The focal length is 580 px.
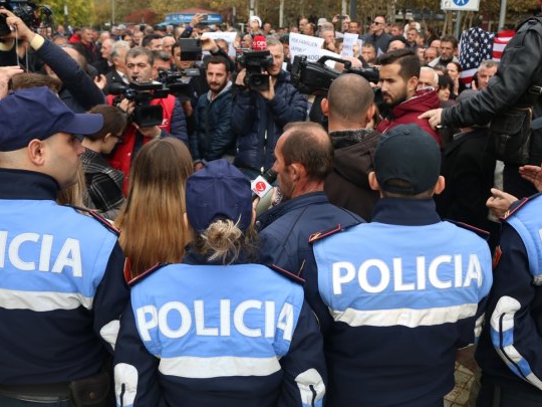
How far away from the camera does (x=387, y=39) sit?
43.1 ft

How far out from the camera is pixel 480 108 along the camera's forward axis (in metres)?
3.34

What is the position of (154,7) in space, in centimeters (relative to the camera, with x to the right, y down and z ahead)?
(-1281, -2145, 6354)

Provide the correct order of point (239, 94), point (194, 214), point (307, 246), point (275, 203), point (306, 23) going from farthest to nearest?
point (306, 23), point (239, 94), point (275, 203), point (307, 246), point (194, 214)

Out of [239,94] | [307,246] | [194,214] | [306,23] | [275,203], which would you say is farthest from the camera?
[306,23]

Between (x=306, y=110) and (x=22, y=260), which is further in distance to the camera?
(x=306, y=110)

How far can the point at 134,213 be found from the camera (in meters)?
2.79

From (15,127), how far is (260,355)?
125 centimetres

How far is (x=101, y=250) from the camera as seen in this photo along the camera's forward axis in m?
2.11

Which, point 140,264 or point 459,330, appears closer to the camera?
point 459,330

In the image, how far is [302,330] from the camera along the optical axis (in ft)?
6.60

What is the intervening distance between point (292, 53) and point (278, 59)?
5.32 feet

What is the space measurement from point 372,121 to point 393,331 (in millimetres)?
2332

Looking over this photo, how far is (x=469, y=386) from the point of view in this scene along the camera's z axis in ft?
12.5

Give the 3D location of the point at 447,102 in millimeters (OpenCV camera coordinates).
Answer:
(1616, -930, 5307)

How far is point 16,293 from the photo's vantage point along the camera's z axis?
2077mm

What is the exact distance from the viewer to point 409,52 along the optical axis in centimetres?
430

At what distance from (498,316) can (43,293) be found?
68.4 inches

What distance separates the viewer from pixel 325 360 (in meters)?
2.27

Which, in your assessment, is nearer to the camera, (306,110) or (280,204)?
(280,204)

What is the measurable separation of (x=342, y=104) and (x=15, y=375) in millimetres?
2315

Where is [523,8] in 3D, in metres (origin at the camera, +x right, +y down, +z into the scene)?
(12.67, -9.77, 28.97)

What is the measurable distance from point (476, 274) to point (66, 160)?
1657mm
